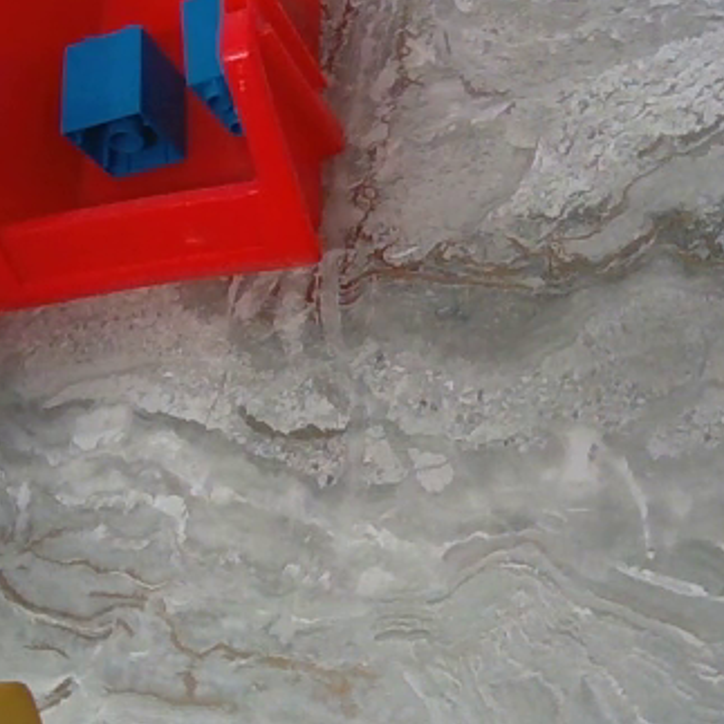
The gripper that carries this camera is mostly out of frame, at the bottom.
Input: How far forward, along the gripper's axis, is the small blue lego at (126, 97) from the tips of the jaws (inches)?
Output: 10 in
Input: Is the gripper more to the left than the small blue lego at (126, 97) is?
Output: Nope
